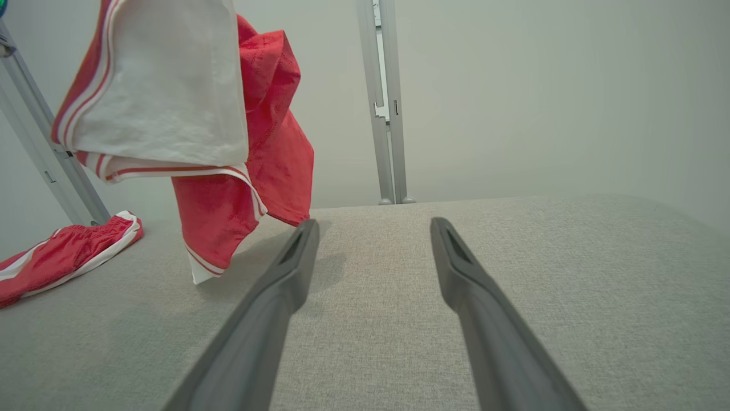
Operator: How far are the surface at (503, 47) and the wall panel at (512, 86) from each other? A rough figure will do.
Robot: Approx. 9 cm
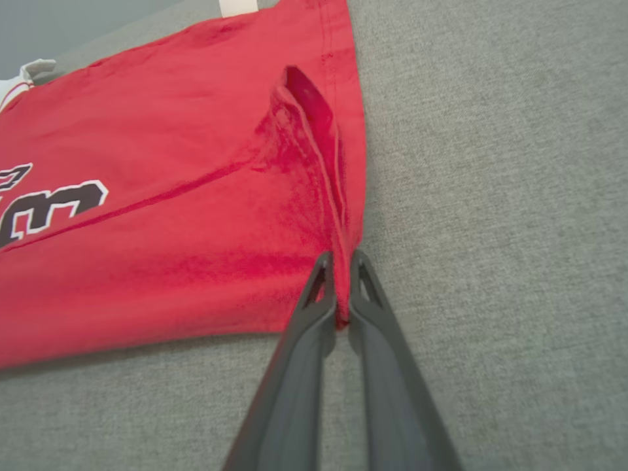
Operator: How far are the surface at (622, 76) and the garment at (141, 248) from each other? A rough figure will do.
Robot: Approx. 22 cm
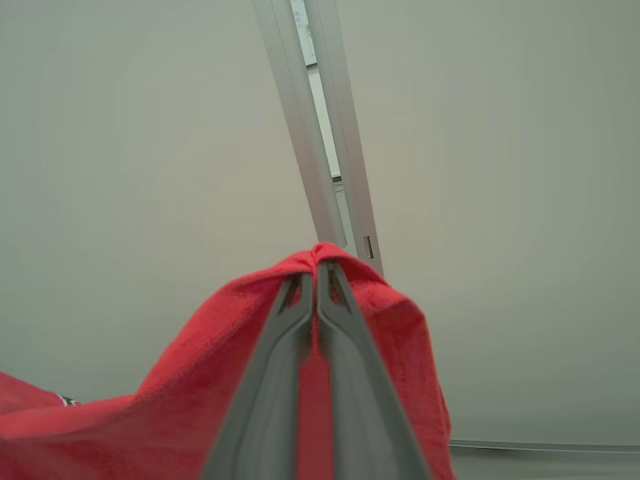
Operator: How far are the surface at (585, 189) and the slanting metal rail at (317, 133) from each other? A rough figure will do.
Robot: Approx. 33 cm
